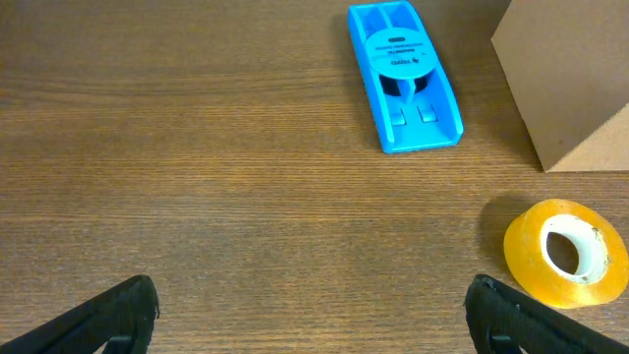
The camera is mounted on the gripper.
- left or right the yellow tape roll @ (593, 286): Right.
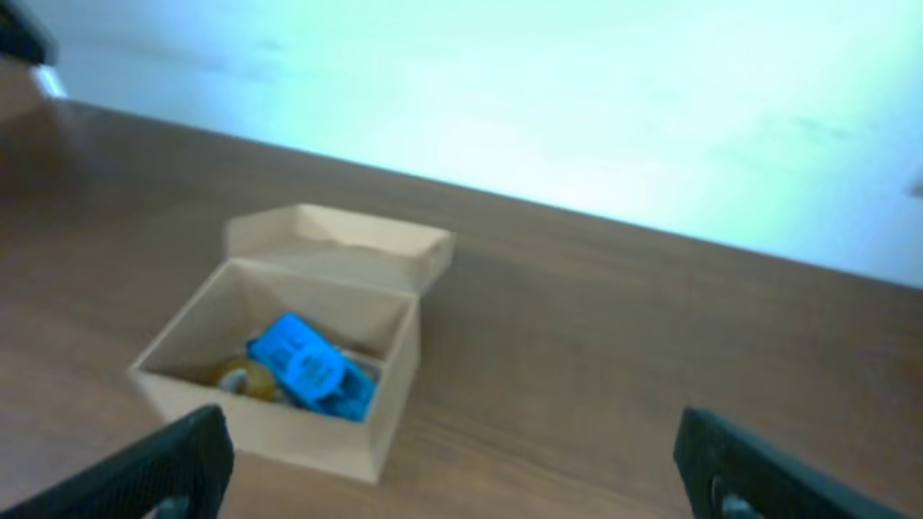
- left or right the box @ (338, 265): Left.
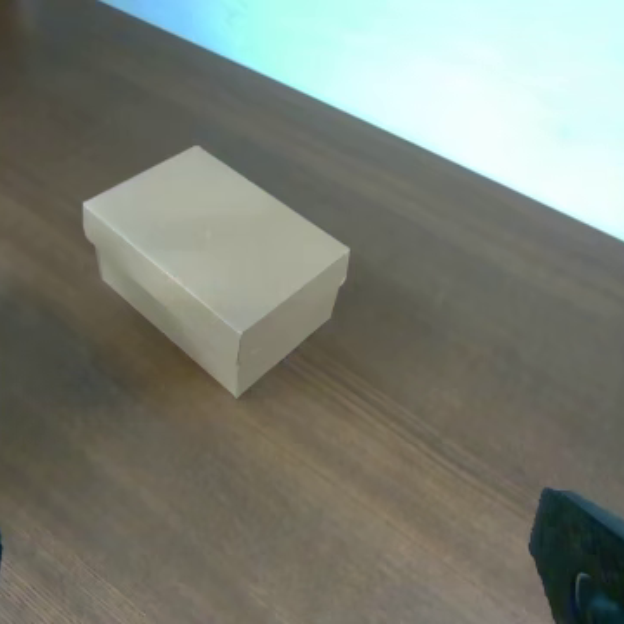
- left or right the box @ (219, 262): Left.
